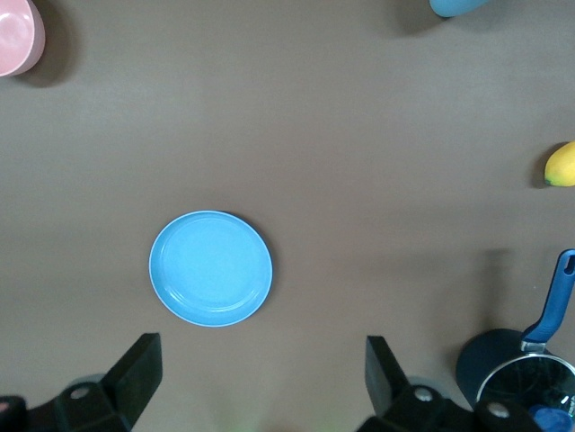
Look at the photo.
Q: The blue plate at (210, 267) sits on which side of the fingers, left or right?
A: left
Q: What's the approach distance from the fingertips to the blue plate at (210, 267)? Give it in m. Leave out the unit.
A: 0.410
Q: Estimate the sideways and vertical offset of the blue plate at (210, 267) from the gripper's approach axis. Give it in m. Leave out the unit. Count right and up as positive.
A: (-0.117, -0.071)
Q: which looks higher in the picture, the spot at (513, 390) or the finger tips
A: the finger tips
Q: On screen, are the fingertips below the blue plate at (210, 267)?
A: yes
